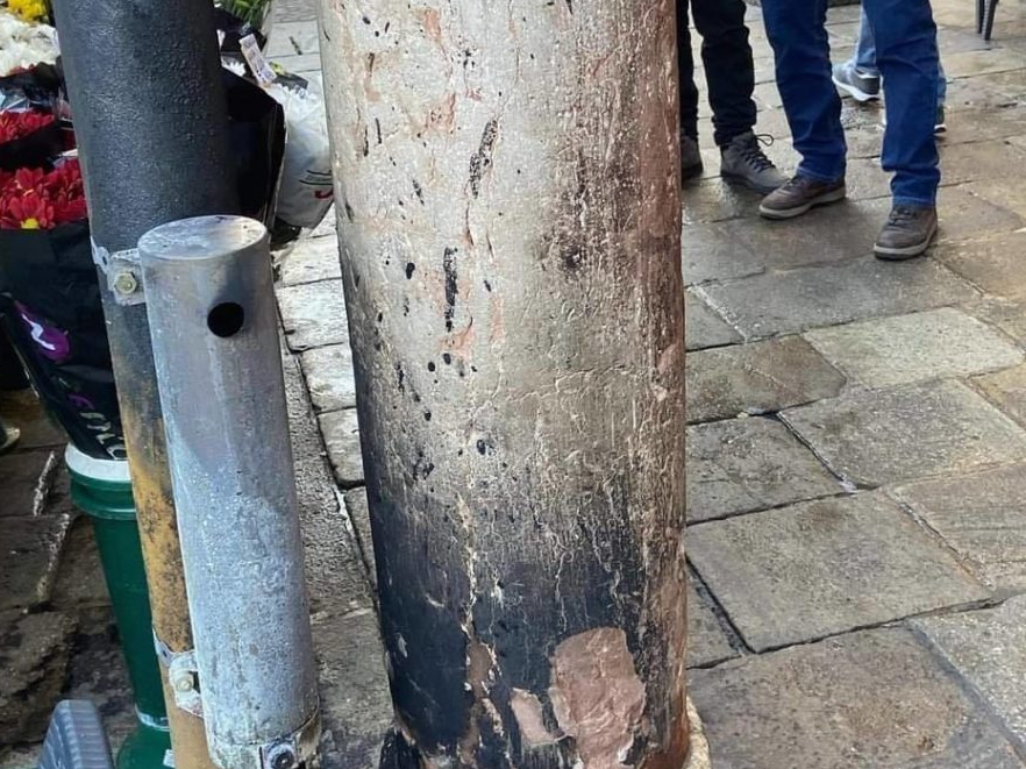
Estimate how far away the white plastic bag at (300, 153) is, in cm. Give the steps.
Edges: (293, 78), (307, 229)
Real span: about 26.3 cm
Span in pixels = sqrt((307 - 293)^2 + (229 - 78)^2) = 152 px
Focal length: about 1340 px
Distance = focal length * real span / span in pixels = 1340 * 26.3 / 152 = 231.9 cm
